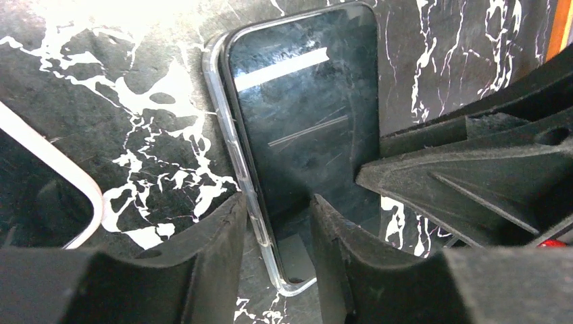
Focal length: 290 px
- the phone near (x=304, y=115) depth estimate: 5.3 in.
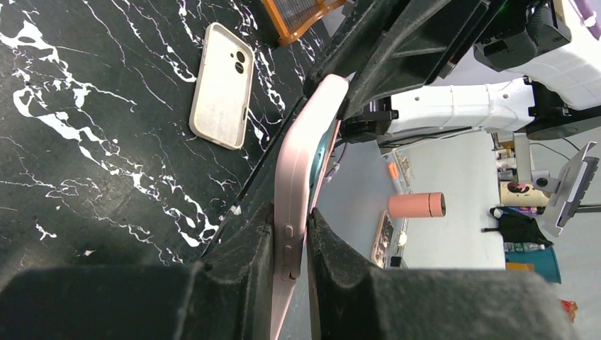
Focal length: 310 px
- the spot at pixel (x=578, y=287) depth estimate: 78.4 in.
